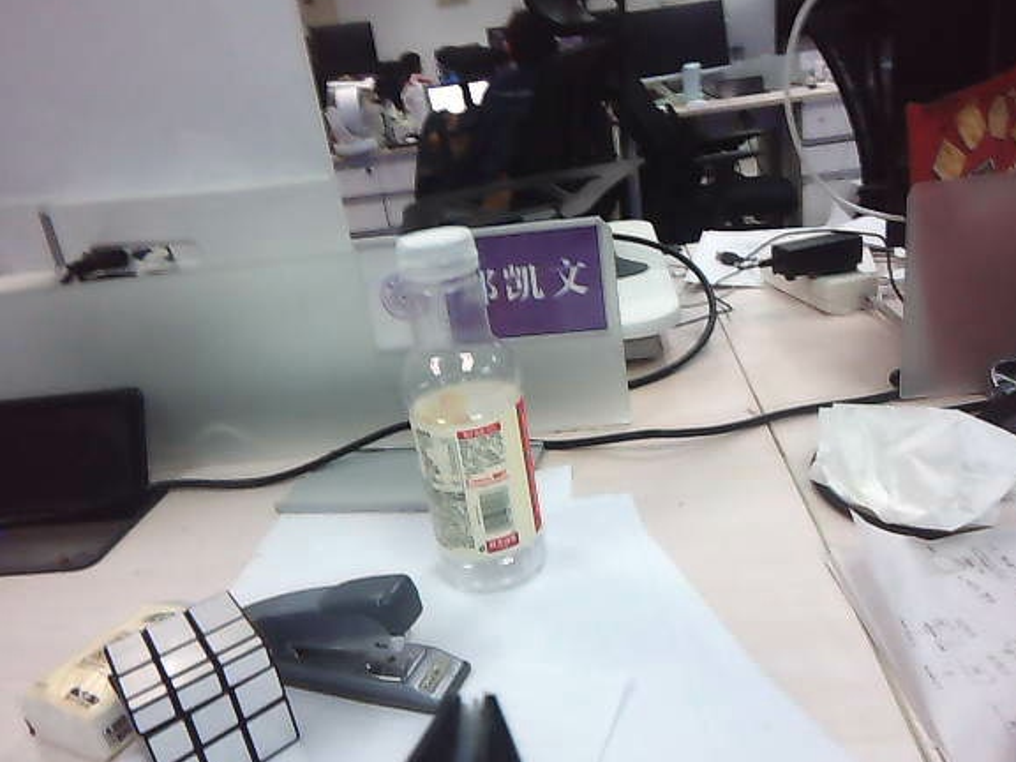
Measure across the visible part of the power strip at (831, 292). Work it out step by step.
Actual size ≈ 10.3 cm
Edges: (781, 291), (873, 294)
Size in the image = sqrt((873 - 781)^2 + (294 - 291)^2) = 92 px
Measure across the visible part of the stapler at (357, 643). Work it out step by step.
Actual size ≈ 5.7 cm
Edges: (346, 583), (369, 701)
Size in the image = sqrt((369 - 346)^2 + (701 - 583)^2) = 120 px
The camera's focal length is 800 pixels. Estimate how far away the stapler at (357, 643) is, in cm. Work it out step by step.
Distance from the camera = focal length * actual size / size in the image = 800 * 5.7 / 120 = 38.0 cm
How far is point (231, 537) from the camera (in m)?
0.55
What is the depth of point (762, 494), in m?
0.52
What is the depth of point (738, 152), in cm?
384.4
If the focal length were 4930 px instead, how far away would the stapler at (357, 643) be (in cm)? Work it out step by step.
Distance from the camera = focal length * actual size / size in the image = 4930 * 5.7 / 120 = 234.2 cm
